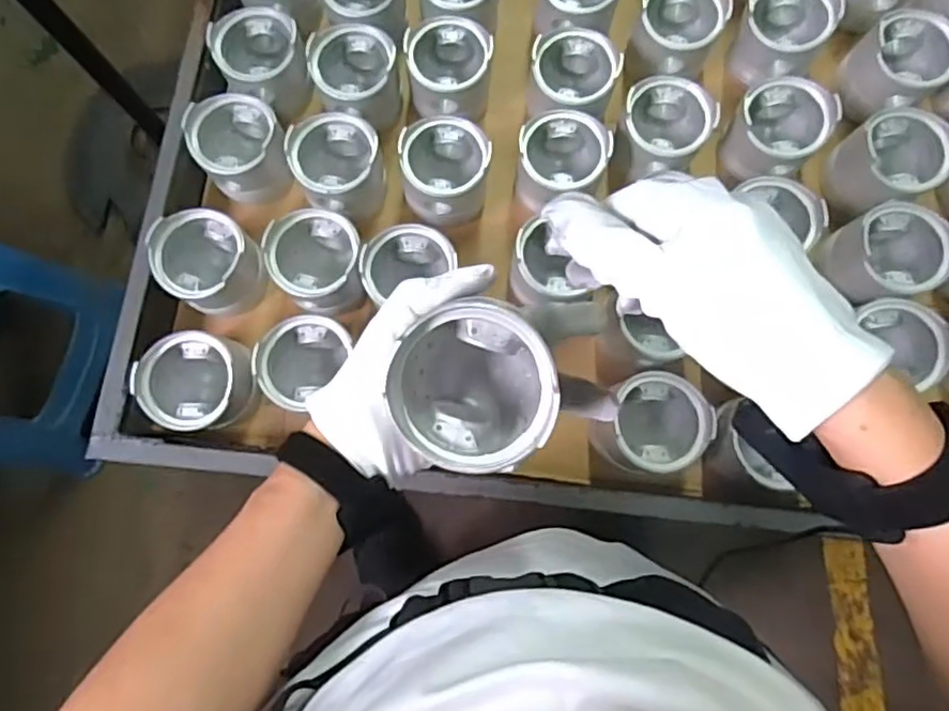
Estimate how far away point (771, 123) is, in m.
0.645
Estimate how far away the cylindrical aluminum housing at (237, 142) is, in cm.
68.8
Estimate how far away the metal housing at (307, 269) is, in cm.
66.3
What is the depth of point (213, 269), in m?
0.621
